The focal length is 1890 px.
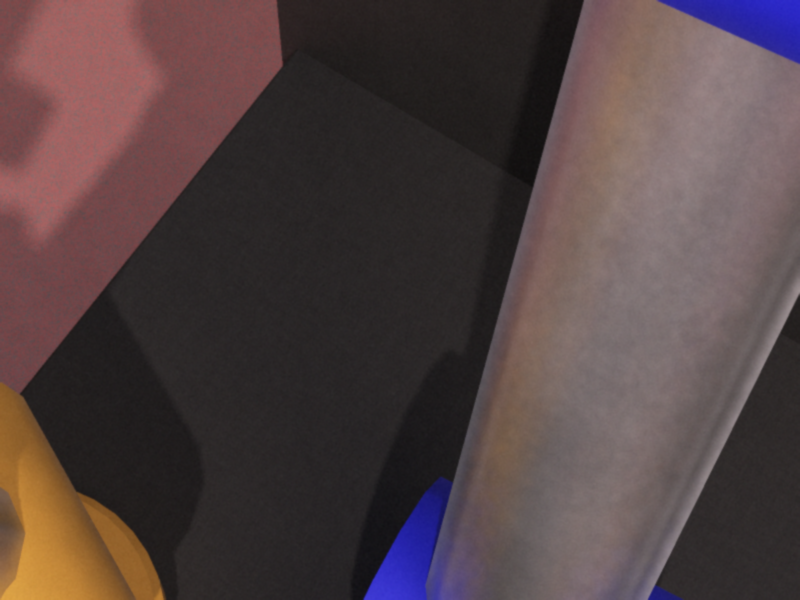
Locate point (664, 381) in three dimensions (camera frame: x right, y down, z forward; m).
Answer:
(0.075, 0.023, 0.537)

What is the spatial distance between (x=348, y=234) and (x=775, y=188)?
520mm

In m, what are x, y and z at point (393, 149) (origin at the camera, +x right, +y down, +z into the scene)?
(-0.003, -0.079, 0.991)

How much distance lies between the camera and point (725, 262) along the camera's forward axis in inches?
19.26

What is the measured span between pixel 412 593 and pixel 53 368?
0.906ft

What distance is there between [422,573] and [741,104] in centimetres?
35.1

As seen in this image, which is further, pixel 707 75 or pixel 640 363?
pixel 640 363

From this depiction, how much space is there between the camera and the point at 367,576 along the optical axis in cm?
89.9

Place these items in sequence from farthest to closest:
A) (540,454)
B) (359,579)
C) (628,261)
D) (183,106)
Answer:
(183,106), (359,579), (540,454), (628,261)

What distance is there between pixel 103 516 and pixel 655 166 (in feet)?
1.546

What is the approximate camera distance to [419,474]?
920 millimetres

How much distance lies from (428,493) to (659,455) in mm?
213

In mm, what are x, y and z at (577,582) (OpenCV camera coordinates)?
(60, 96, 643)

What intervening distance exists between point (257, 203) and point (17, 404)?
0.763 ft

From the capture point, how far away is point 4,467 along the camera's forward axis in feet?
2.445

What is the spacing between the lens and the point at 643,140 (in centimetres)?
46.4

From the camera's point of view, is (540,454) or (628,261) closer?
(628,261)

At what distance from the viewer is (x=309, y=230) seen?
3.190 feet

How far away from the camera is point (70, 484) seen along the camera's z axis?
784 millimetres

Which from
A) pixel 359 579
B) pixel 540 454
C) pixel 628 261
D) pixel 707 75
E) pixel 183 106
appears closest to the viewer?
pixel 707 75

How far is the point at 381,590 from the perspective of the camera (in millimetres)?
746

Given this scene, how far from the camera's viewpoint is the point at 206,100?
2.076m
